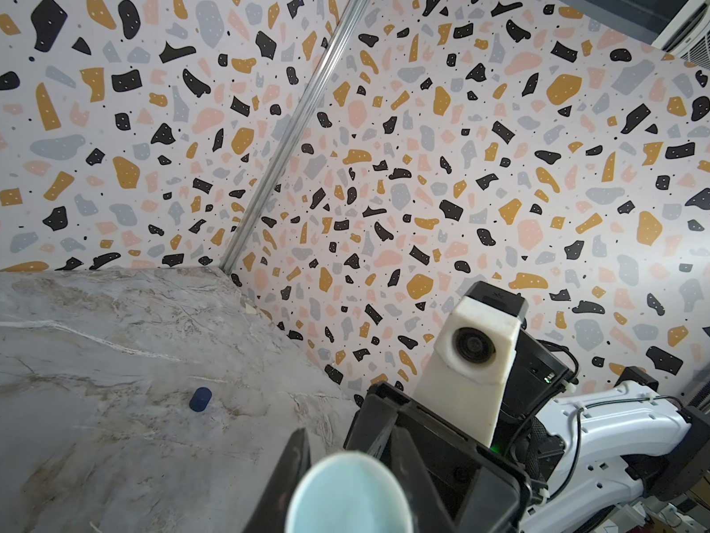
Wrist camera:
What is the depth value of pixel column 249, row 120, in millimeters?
697 millimeters.
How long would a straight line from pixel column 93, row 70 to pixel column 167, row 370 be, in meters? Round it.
0.43 meters.
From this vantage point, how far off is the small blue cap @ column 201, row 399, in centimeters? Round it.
45 centimeters.
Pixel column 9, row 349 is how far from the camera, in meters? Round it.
0.38 meters.
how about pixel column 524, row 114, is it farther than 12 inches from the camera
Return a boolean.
True
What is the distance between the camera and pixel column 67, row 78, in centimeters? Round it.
42 centimeters.
